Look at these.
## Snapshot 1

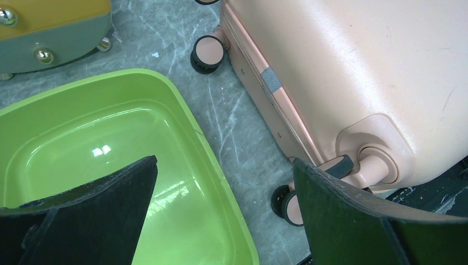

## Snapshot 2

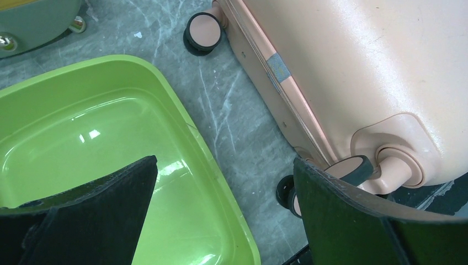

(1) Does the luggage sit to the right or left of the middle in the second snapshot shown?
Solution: Right.
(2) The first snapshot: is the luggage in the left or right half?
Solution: Left.
